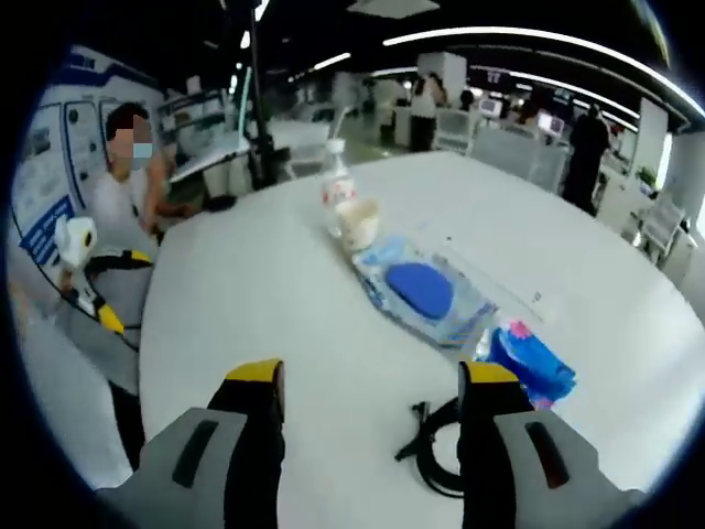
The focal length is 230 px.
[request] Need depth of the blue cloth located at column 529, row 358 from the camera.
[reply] 200 millimeters.
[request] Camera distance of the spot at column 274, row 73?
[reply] 2980 millimeters.
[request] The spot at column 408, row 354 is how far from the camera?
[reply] 248 millimeters.
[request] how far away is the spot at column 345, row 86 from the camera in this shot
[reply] 3570 millimeters.
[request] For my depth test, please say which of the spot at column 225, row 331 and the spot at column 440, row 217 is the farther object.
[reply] The spot at column 440, row 217.
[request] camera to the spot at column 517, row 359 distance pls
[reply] 197 millimeters.
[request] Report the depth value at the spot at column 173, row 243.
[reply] 459 millimeters.
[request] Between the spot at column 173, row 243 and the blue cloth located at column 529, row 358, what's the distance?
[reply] 755 millimeters.
